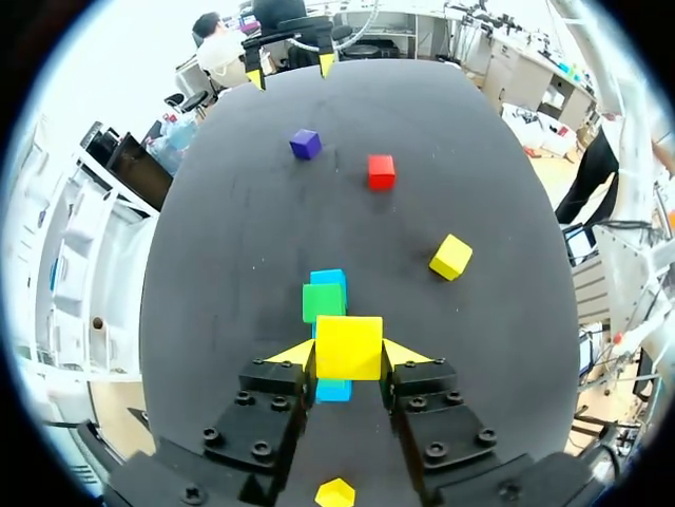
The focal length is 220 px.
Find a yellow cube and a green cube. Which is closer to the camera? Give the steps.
Yellow cube: pixel (348, 345), depth ≈ 10.2 cm
Green cube: pixel (324, 298), depth ≈ 16.9 cm
Depths: 10.2 < 16.9
Closer to the camera: yellow cube
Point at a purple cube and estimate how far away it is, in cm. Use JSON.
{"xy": [306, 143], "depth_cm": 26.8}
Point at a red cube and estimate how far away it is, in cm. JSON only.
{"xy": [381, 164], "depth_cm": 24.3}
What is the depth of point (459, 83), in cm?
35.1
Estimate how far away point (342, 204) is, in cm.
26.5
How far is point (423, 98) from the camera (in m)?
0.330
